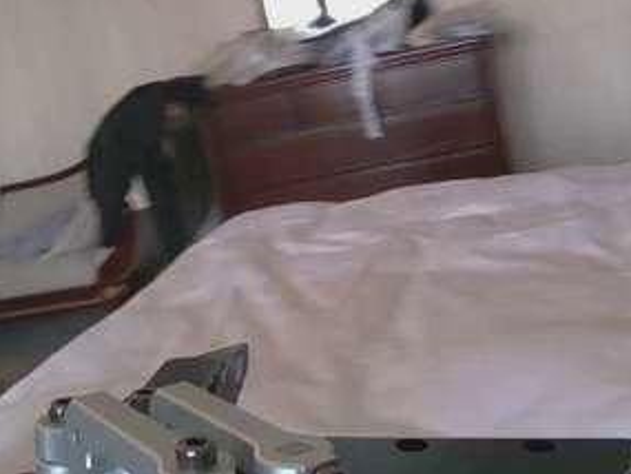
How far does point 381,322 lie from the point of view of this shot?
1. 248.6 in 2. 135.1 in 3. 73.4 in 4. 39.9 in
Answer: 4.
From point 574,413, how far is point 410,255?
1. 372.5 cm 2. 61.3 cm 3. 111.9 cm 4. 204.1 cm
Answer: 2.
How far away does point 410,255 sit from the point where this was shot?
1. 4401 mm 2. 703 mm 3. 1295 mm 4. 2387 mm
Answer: 3.
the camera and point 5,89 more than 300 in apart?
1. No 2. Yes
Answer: 1.
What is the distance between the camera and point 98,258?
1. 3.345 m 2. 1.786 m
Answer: 1.
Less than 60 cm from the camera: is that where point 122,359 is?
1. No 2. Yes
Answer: 1.
